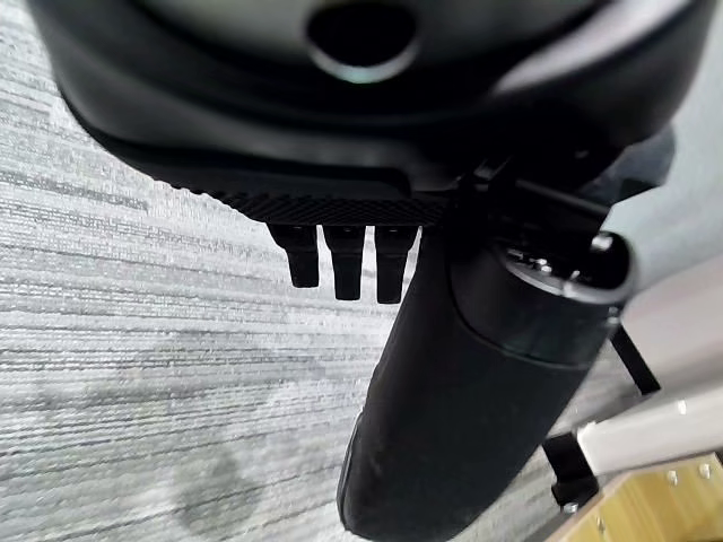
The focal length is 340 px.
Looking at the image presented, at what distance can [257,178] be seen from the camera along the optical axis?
0.206 ft

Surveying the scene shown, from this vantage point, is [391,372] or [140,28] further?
[391,372]

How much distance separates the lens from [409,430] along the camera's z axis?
6.9cm

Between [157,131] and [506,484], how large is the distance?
9.1cm

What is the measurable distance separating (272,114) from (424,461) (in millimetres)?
69

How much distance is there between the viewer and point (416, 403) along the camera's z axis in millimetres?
67

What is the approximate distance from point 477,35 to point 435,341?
45mm

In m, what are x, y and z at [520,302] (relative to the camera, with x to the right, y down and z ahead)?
(0.022, 0.003, 0.052)

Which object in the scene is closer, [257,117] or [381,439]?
[257,117]

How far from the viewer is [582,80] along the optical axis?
1.79 inches

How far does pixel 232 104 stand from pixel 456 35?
3.1cm

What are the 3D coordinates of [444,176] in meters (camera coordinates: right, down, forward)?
(0.012, -0.019, 0.061)

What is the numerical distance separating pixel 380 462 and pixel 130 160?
7.5 centimetres

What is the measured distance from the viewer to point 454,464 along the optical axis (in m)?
0.070

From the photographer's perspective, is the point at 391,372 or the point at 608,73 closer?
the point at 608,73

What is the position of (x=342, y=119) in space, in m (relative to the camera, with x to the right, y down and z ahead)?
(-0.005, -0.023, 0.049)

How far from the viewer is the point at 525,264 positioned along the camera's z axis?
0.053m

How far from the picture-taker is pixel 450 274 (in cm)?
5.9

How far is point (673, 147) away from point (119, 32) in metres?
0.087

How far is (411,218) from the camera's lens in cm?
7.7

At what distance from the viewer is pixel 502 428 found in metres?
0.064
